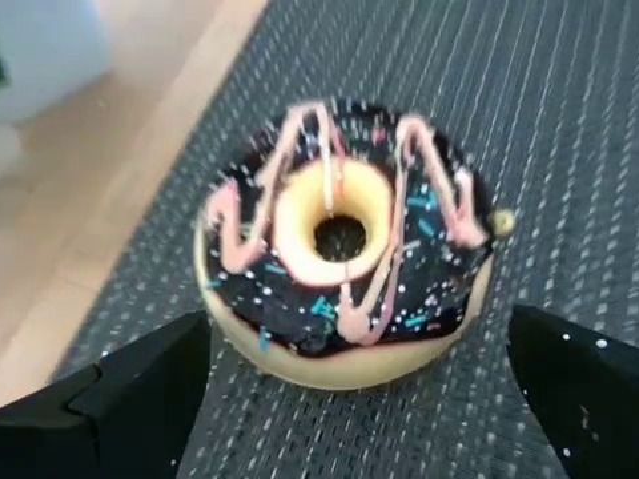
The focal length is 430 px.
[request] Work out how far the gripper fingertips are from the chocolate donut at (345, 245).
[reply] 3.6 centimeters
